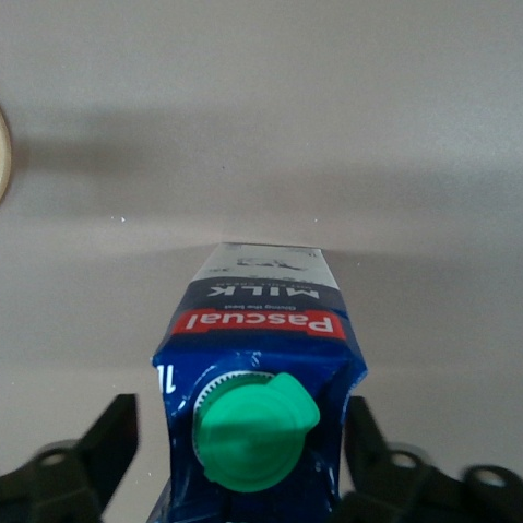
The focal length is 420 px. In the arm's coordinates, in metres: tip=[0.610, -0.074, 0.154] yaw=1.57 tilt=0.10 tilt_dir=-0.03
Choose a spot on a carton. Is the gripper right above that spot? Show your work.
Carton: pixel (259, 329)
Spot straight below the gripper: (239, 426)
Offset right in the picture: about 0.009 m
Offset up in the picture: about 0.049 m
Picture right, in the arm's axes = (cos(yaw), sin(yaw)) = (cos(1.57), sin(1.57)) = (0.001, 1.000)
Picture up, in the arm's axes = (-sin(yaw), cos(yaw)) = (-1.000, 0.001)
Move = offset right * picture right + offset up * picture up = 0.009 * (0.001, 1.000) + 0.049 * (-1.000, 0.001) = (-0.049, 0.009) m
Target = tip + move = (0.610, -0.074) + (-0.049, 0.009) = (0.561, -0.065) m
Distance to move = sqrt((-0.049)^2 + 0.009^2) = 0.050 m
Lined up (within 0.02 m)? 0.050 >= 0.02, so no
